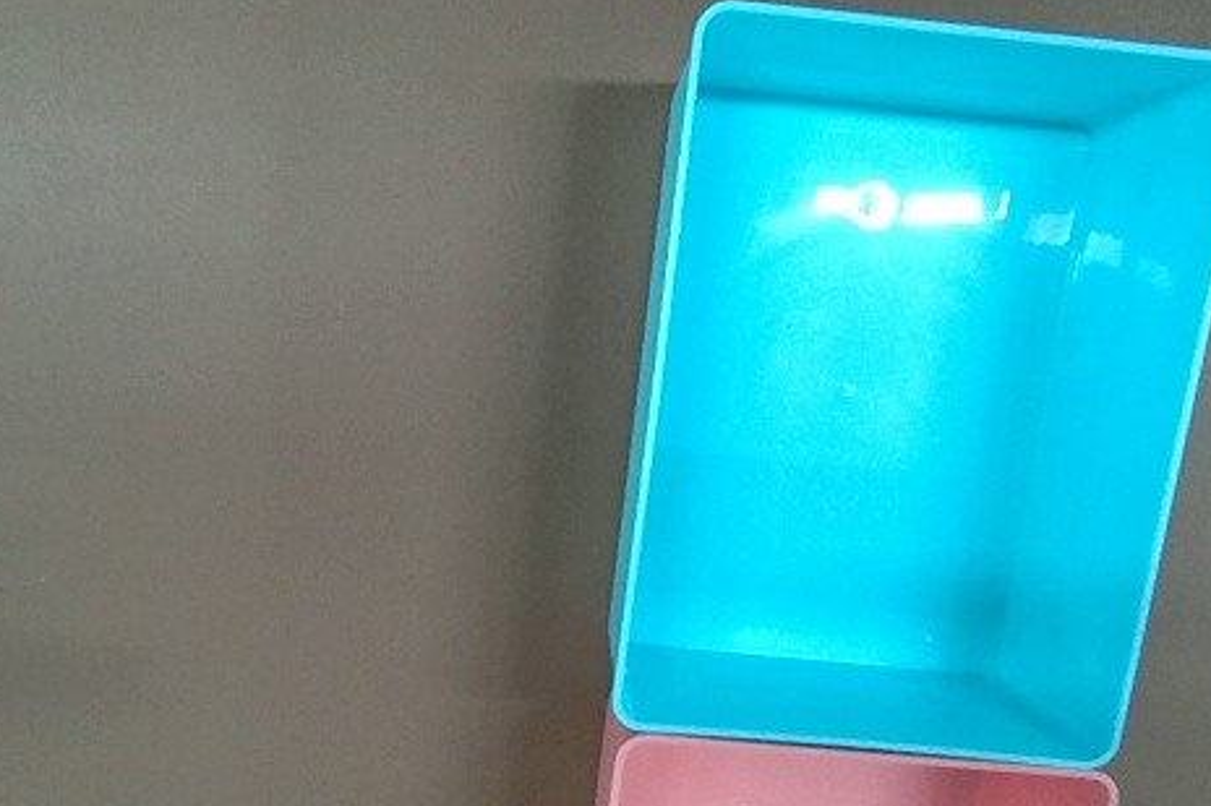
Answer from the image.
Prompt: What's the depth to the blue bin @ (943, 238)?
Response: 53.0 cm

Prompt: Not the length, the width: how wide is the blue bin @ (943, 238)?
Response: 24.3 cm

